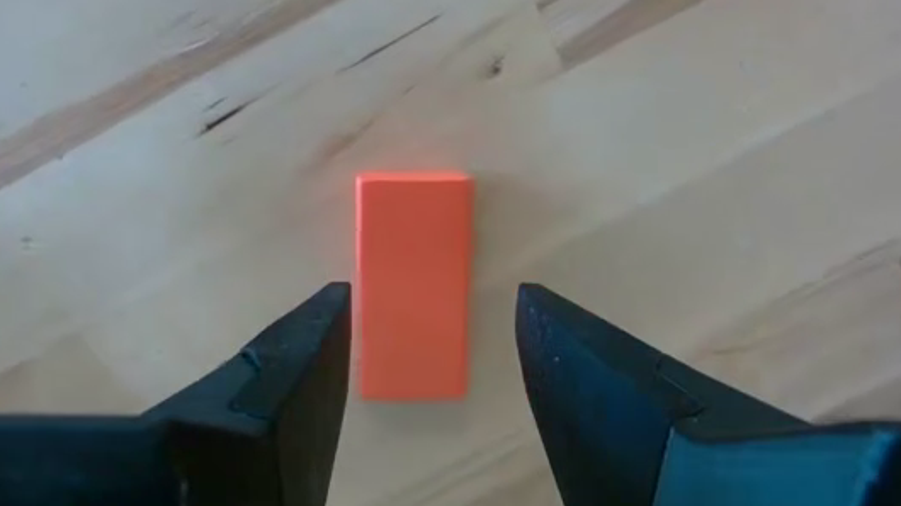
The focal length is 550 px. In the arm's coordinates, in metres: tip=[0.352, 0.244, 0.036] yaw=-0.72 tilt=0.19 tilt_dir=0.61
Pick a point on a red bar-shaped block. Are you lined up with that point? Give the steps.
Red bar-shaped block: pixel (413, 204)
Going straight down, the gripper lands at: (427, 269)
Error right in the image ≈ -0.003 m
Error up in the image ≈ 0.017 m
Image right, in the arm's axes = (cos(yaw), sin(yaw)) = (cos(-0.72), sin(-0.72)) = (0.752, -0.659)
Image up, in the arm's axes = (-sin(yaw), cos(yaw)) = (0.659, 0.752)
Move = error right × image right + error up × image up = -0.003 × (0.752, -0.659) + 0.017 × (0.659, 0.752) = (0.009, 0.015) m
New position = tip + move = (0.352, 0.244) + (0.009, 0.015) = (0.361, 0.259) m
Length of the move = √(0.009² + 0.015²) = 0.017 m
Lined up (within 0.02 m)? 0.017 < 0.02, so yes
